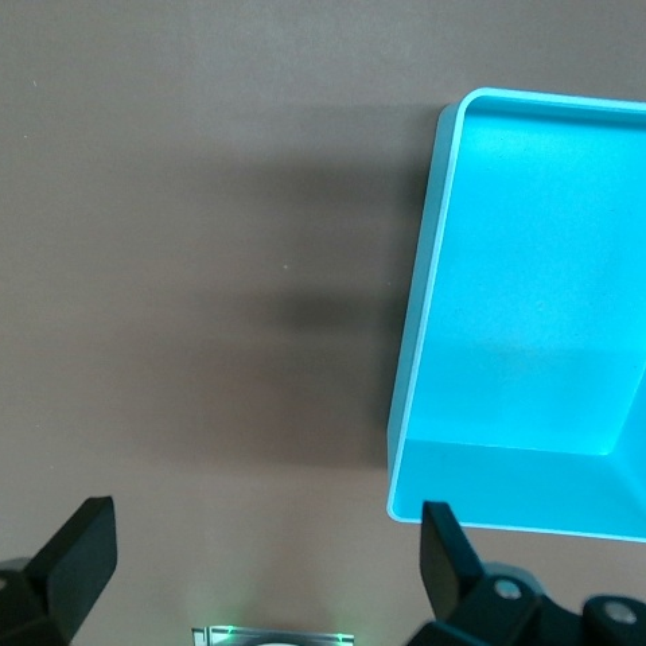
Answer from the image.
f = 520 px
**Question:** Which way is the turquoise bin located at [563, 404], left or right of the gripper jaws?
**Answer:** right

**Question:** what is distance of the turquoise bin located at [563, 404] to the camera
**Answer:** 48.0 cm

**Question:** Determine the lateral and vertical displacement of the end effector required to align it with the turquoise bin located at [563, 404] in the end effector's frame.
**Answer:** right 25.0 cm, down 5.0 cm

